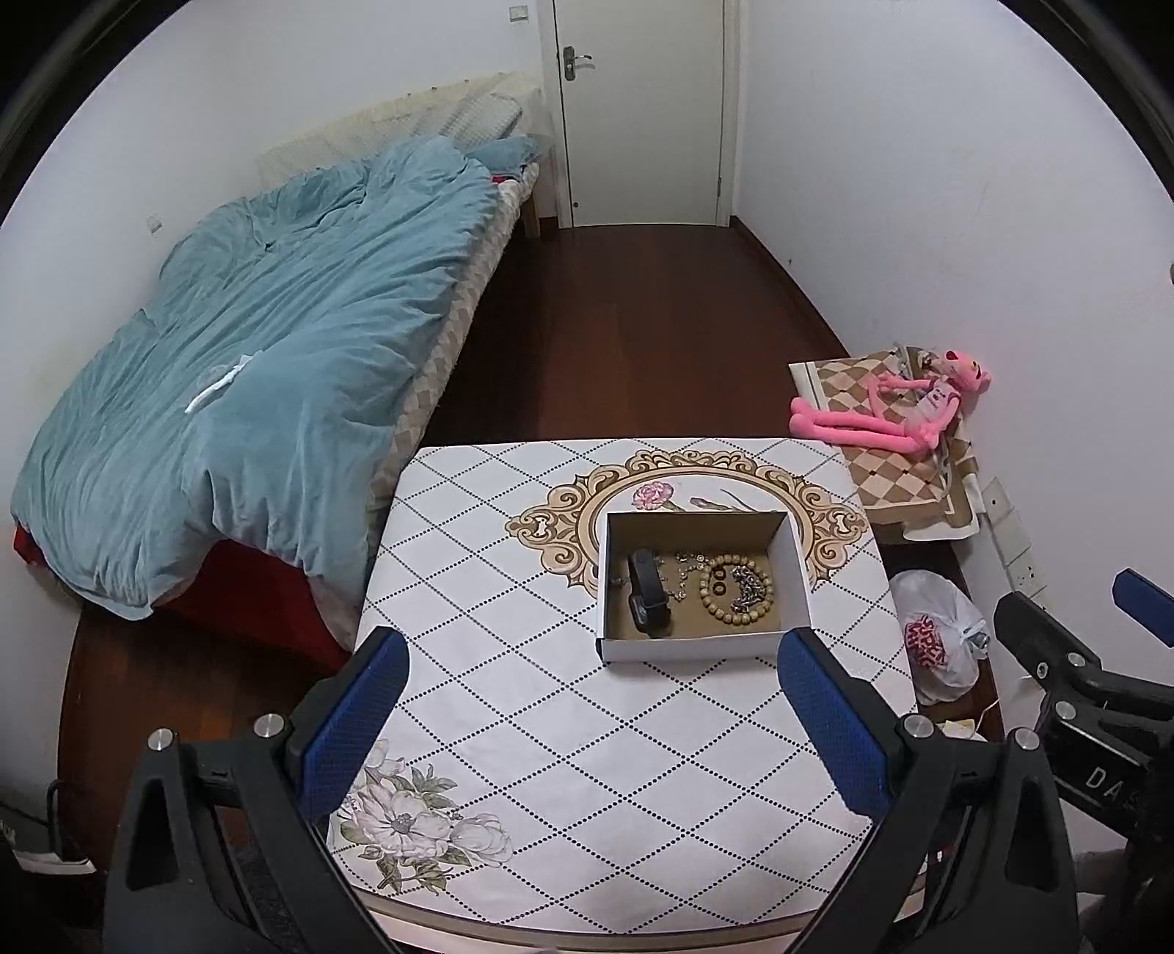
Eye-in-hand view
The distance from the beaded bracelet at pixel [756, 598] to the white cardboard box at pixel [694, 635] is 7.2 cm.
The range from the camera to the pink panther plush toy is 67.3 cm.
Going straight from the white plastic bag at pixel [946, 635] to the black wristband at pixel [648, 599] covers 65.5 cm.
